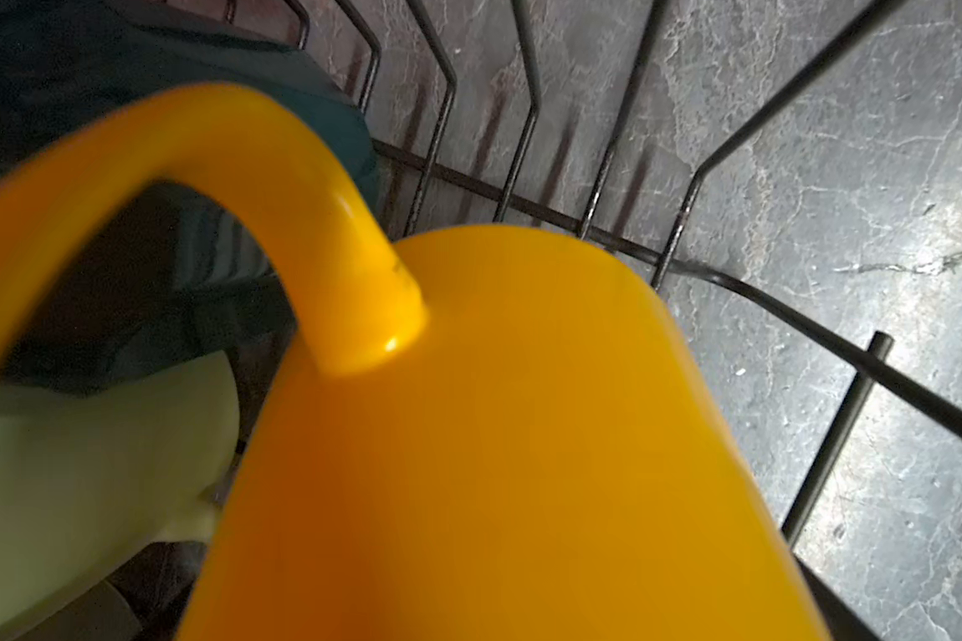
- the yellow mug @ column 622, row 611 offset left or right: 1.2 cm right
